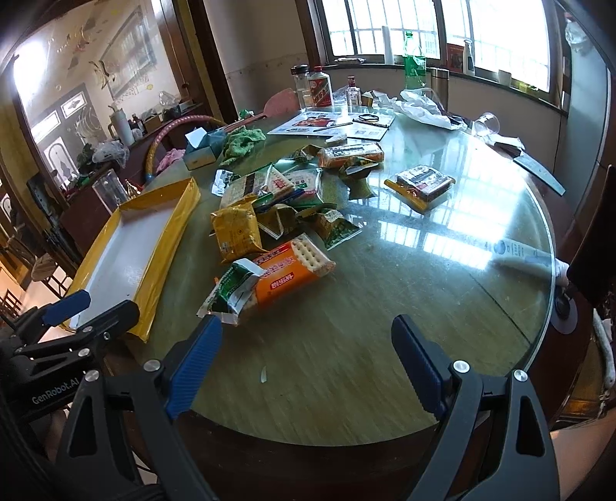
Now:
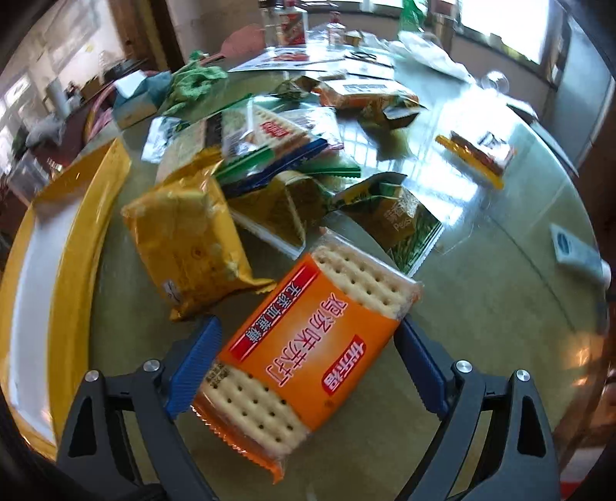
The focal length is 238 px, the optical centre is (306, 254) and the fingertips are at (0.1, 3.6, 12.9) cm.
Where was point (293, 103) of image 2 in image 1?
[303, 164]
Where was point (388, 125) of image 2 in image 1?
[352, 177]
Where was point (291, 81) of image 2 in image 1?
[301, 149]
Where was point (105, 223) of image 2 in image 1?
[184, 225]
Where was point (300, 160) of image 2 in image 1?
[289, 199]
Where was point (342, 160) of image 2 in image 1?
[316, 199]
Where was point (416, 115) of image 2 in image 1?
[371, 168]
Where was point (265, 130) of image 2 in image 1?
[275, 184]
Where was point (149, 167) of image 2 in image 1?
[215, 198]
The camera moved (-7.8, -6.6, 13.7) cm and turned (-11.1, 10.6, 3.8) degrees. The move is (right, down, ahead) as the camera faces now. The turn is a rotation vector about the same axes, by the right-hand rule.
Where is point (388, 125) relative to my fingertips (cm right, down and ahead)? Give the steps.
Same point in image 1: (352, 177)
Lens distortion: too large to triangulate
Depth by eye ≈ 19.3 cm
Right of the camera ≈ 7.9 cm
Down from the camera ≈ -12.3 cm
Offset = (right, down, depth) − fingertips = (7.9, -12.3, 19.3) − (0.1, 3.6, 12.9) = (7.8, -15.9, 6.4) cm
Between the fingers? no
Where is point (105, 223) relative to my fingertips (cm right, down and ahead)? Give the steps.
Same point in image 1: (184, 225)
Lens distortion: too large to triangulate
Depth by eye ≈ 15.3 cm
Right of the camera ≈ -17.9 cm
Down from the camera ≈ -2.7 cm
Offset = (right, down, depth) − fingertips = (-17.9, -2.7, 15.3) − (0.1, 3.6, 12.9) = (-18.0, -6.3, 2.4) cm
Between the fingers? no
